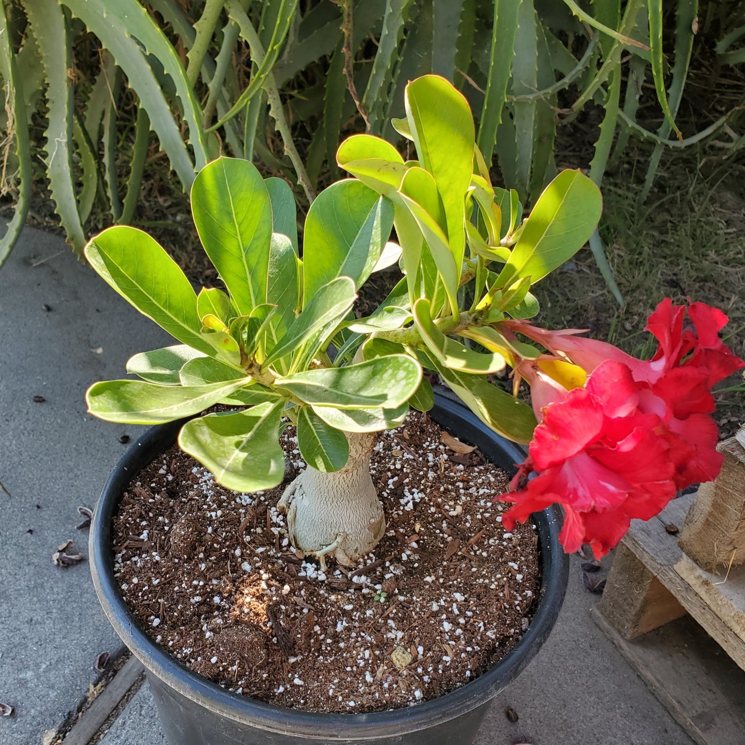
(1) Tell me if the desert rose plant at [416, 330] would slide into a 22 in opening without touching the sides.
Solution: Yes
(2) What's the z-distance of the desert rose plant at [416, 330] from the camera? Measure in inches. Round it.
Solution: 24 in
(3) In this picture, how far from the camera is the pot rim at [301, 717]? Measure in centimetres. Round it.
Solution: 66 cm
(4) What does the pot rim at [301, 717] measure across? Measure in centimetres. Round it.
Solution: 28 cm
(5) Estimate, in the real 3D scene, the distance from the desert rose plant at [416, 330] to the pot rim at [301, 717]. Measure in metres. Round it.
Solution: 0.24 m
